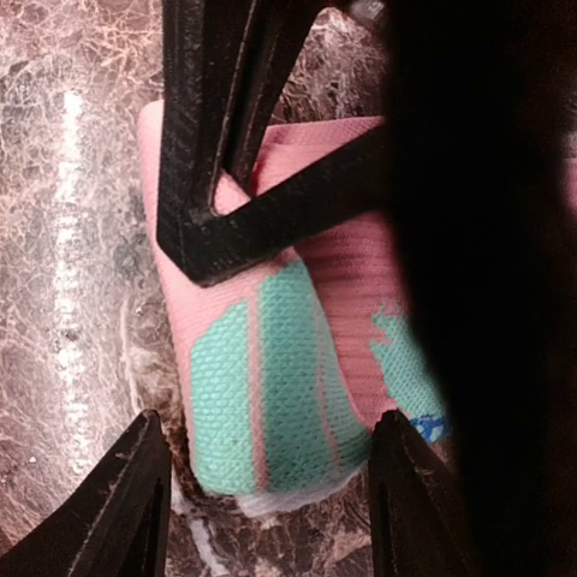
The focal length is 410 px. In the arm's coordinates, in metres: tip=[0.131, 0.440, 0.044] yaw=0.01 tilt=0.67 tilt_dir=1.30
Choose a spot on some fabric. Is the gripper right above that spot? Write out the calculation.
Fabric: pixel (297, 349)
Where the gripper would land: (271, 436)
Error right in the image ~ 0.003 m
Error up in the image ~ 0.019 m
Image right, in the arm's axes = (cos(yaw), sin(yaw)) = (cos(0.01), sin(0.01)) = (1.000, 0.010)
Image up, in the arm's axes = (-sin(yaw), cos(yaw)) = (-0.010, 1.000)
Move = error right * image right + error up * image up = 0.003 * (1.000, 0.010) + 0.019 * (-0.010, 1.000) = (0.003, 0.019) m
Goal = tip + move = (0.131, 0.440) + (0.003, 0.019) = (0.134, 0.459) m
Length of the move = sqrt(0.003**2 + 0.019**2) = 0.019 m
Lined up (within 0.02 m)? 0.019 < 0.02, so yes
